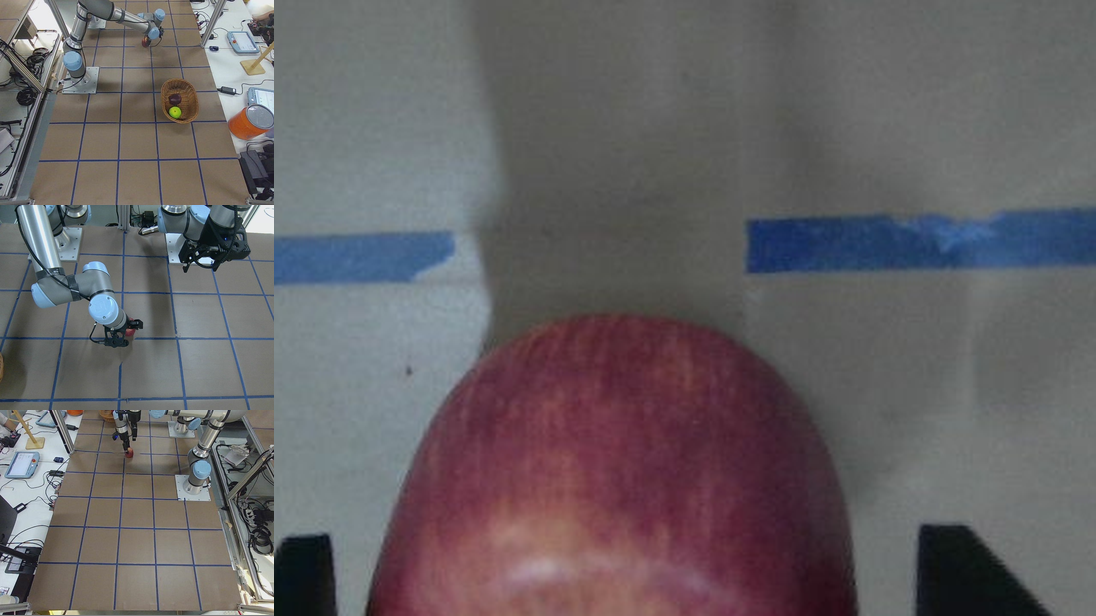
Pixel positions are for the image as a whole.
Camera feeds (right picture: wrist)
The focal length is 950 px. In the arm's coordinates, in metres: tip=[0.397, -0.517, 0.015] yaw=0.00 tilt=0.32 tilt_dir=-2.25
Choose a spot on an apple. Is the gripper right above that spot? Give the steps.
Apple: pixel (607, 514)
Spot straight below the gripper: (636, 476)
Gap right in the image ≈ 0.002 m
Gap up in the image ≈ 0.030 m (as if seen from straight overhead; perspective puts the point's pixel below the landing spot)
Image right, in the arm's axes = (cos(yaw), sin(yaw)) = (cos(0.00), sin(0.00)) = (1.000, 0.000)
Image up, in the arm's axes = (-sin(yaw), cos(yaw)) = (0.000, 1.000)
Move = gap right × image right + gap up × image up = 0.002 × (1.000, 0.000) + 0.030 × (0.000, 1.000) = (0.002, 0.030) m
New position = tip + move = (0.397, -0.517) + (0.002, 0.030) = (0.399, -0.487) m
Distance to move = √(0.002² + 0.030²) = 0.030 m
Lined up (within 0.02 m)? 0.030 ≥ 0.02, so no
